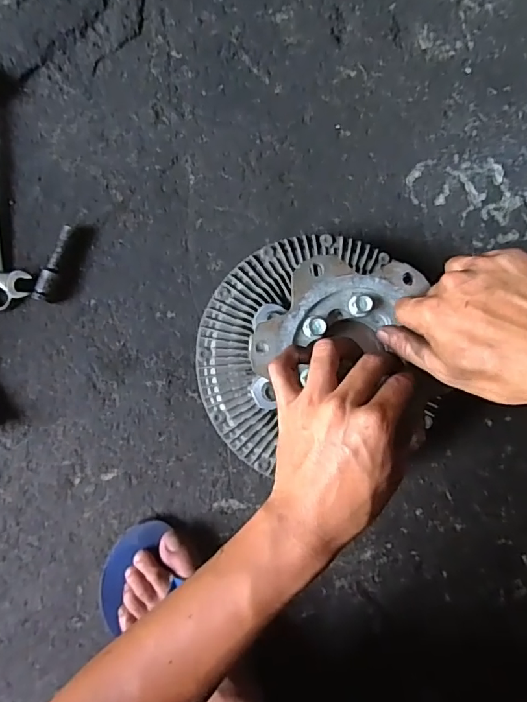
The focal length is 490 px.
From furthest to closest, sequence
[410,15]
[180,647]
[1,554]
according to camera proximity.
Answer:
[410,15] > [1,554] > [180,647]

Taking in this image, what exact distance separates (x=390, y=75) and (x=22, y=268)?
457mm

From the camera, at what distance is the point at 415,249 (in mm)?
548

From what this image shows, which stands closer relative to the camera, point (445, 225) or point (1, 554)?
point (1, 554)

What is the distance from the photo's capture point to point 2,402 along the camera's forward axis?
491mm

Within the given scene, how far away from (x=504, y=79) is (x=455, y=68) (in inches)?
2.38

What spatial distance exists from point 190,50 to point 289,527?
19.47 inches

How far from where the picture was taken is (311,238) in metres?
0.48

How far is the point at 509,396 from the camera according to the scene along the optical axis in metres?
0.31

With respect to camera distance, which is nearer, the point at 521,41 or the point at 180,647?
the point at 180,647

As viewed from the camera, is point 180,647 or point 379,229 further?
point 379,229

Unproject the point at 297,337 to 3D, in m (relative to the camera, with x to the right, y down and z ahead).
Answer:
(0.026, -0.011, 0.379)

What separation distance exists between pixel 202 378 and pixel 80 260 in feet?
0.59

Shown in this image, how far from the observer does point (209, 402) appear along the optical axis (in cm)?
46.9

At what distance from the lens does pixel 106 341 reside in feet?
1.65

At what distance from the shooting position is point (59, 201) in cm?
49.9

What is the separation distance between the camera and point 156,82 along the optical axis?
51.3 cm

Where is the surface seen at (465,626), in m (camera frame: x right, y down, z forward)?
(0.205, 0.280, 0.536)

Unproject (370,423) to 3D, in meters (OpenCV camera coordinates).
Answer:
(0.065, 0.043, 0.307)

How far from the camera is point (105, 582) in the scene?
0.49 metres

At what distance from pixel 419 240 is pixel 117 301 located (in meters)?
0.34

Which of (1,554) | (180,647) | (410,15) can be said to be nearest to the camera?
(180,647)

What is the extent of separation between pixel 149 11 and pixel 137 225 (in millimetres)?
242
